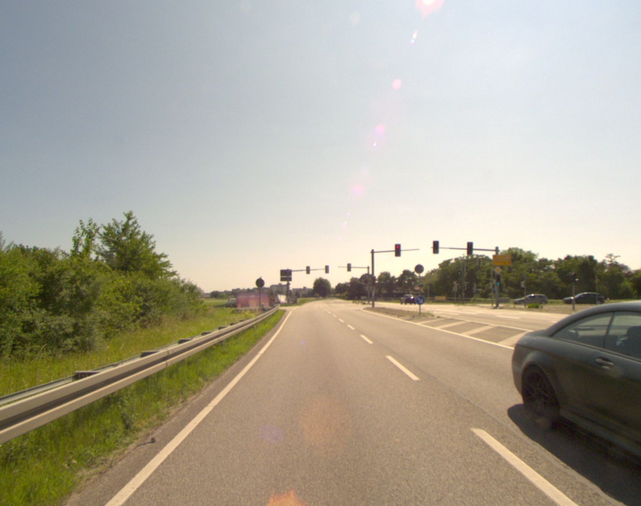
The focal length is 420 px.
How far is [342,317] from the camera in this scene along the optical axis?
29.5 m

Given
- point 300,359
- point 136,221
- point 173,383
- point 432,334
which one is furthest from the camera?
point 136,221

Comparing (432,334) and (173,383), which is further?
(432,334)

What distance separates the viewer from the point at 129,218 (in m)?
25.0

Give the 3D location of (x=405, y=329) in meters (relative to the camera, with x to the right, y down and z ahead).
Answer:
(3.81, 3.46, 18.36)

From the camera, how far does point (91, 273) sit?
1317cm

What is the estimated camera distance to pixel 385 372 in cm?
868

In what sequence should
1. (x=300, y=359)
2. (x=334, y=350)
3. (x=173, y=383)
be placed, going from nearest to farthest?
1. (x=173, y=383)
2. (x=300, y=359)
3. (x=334, y=350)

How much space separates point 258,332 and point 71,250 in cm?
804

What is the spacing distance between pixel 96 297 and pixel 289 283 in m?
60.7

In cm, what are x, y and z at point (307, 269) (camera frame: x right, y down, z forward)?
(-221, 306, 7228)

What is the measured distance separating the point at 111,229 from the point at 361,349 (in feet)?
59.8

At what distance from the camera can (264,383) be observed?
8.07m

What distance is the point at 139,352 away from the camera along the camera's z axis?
478 inches

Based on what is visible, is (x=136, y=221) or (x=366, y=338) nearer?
(x=366, y=338)

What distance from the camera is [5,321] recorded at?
9.20 meters

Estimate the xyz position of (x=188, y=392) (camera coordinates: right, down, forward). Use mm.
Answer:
(-2306, 2434, 7043)

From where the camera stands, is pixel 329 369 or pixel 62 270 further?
pixel 62 270

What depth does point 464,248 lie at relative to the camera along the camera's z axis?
4476cm

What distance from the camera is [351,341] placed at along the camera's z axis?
14622 millimetres

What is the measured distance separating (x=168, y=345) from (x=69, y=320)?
13.0 feet

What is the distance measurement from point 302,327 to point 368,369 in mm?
13603

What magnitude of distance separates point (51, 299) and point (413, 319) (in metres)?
18.4
